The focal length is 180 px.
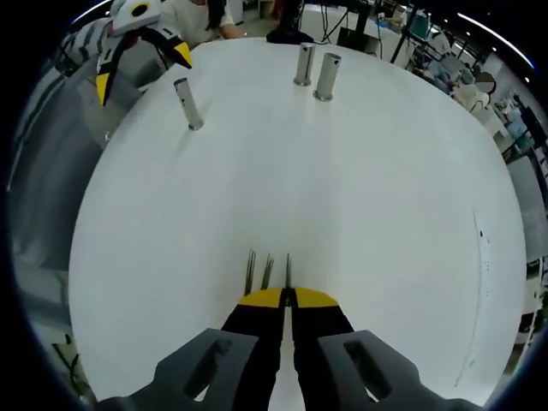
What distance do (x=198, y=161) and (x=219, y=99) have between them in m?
0.10

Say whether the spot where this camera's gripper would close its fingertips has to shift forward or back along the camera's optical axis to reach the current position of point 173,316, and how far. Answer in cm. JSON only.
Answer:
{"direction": "back", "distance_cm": 2.0}

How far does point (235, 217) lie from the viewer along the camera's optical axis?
13.9 centimetres

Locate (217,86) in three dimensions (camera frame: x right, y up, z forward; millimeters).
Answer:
(-95, 179, 207)

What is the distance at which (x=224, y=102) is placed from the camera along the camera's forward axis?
0.19 m

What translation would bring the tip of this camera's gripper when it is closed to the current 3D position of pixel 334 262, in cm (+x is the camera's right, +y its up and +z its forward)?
(3.5, 2.1, 0.5)

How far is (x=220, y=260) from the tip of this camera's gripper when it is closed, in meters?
0.06

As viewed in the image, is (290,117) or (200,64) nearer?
(290,117)

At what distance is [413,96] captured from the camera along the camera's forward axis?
252 millimetres

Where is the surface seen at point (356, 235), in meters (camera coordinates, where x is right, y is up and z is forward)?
(0.060, -0.021, 0.140)

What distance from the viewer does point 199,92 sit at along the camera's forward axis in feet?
0.66

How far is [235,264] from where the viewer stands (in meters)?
0.13

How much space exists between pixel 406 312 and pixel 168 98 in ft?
1.31

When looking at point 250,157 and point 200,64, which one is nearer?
point 250,157

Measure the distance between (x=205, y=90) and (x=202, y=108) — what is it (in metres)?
0.05

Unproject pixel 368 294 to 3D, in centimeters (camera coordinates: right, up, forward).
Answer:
(6.8, -6.8, 12.2)

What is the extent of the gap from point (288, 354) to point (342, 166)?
0.17 metres

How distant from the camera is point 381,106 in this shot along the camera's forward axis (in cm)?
21.2

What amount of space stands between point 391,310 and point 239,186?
17.0 cm

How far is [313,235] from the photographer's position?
0.14 metres

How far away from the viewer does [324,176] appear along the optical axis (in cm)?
15.7

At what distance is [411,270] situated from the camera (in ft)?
0.42

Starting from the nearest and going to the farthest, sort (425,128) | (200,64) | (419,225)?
(419,225) → (425,128) → (200,64)

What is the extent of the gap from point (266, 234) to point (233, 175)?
59 mm

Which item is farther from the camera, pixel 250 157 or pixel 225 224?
pixel 250 157

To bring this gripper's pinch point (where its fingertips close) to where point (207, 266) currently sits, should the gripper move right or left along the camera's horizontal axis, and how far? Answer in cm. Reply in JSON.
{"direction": "left", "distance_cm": 6.1}

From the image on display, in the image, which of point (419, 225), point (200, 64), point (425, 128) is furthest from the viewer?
point (200, 64)
